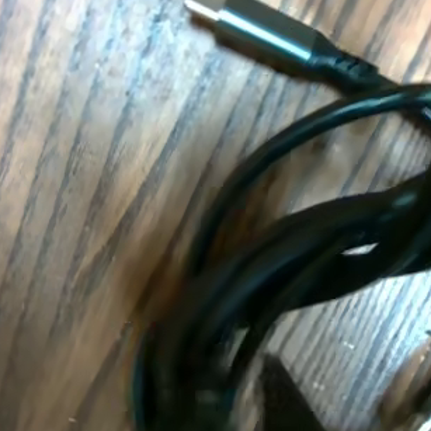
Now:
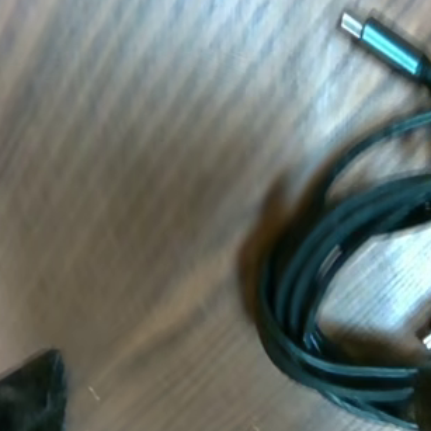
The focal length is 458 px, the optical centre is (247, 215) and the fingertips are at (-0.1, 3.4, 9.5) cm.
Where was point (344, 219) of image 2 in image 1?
[224, 292]
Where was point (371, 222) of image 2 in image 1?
[267, 290]
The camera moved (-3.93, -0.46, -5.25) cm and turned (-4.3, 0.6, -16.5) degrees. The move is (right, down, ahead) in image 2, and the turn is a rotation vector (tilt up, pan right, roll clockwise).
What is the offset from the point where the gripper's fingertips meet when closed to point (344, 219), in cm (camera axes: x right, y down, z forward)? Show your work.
Match in image 1: (224, 292)
Lens distortion: small
Without the rotation = (224, 292) rotated by (4.3, -0.6, 16.5) degrees = (204, 247)
Disparity in x = 204 - 344 = -140 px
Pixels from centre = 204 - 247 = -43 px
Depth = (focal length × move right - pixels from centre × move ahead) / disparity = (458 × (-3.93) - (-43) × (-5.25)) / (-140) = (-1799.94 - 225.75) / (-140) = -2025.69 / (-140) = 14.5 cm
Right of the camera = (x - centre x) × depth / focal length = (344 - 247) × 14.5 / 458 = 3.1 cm
Down from the camera = (y - centre y) × depth / focal length = (219 - 215) × 14.5 / 458 = 0.1 cm
From the fingertips = (right, down, depth) - fingertips = (3.1, 0.1, 14.5) - (-0.1, 3.4, 9.5) = (3.2, -3.3, 5.0) cm
Would closing now pinch that exact spot? no
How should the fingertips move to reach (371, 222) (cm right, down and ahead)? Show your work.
Match in image 1: (267, 290)
Lens distortion: small
Without the rotation = (267, 290) rotated by (4.3, -0.6, 16.5) degrees = (245, 257)
Disparity in x = 245 - 371 = -126 px
Pixels from centre = 245 - 247 = -2 px
Depth = (focal length × move right - pixels from centre × move ahead) / disparity = (458 × (-3.93) - (-2) × (-5.25)) / (-126) = (-1799.94 - 10.5) / (-126) = -1810.44 / (-126) = 14.4 cm
Right of the camera = (x - centre x) × depth / focal length = (371 - 247) × 14.4 / 458 = 3.9 cm
Down from the camera = (y - centre y) × depth / focal length = (222 - 215) × 14.4 / 458 = 0.2 cm
From the fingertips = (right, down, depth) - fingertips = (3.9, 0.2, 14.4) - (-0.1, 3.4, 9.5) = (4.0, -3.2, 4.9) cm
Would closing now pinch that exact spot? no
